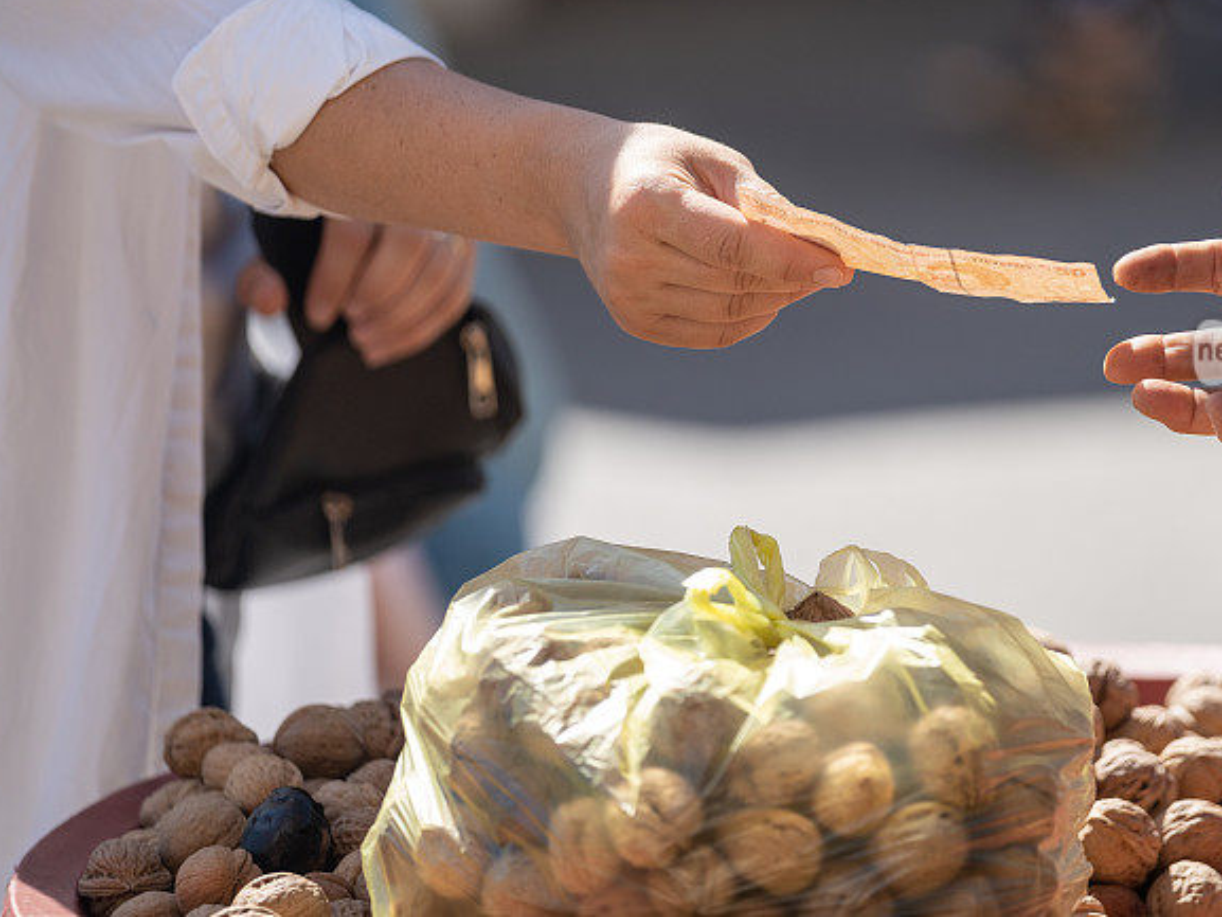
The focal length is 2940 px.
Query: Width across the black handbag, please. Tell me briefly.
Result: 0.21 m, roughly.
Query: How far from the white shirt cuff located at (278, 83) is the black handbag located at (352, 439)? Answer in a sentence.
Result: I'd say 0.34 m.
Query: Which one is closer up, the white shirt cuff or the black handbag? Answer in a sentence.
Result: The white shirt cuff is nearer.
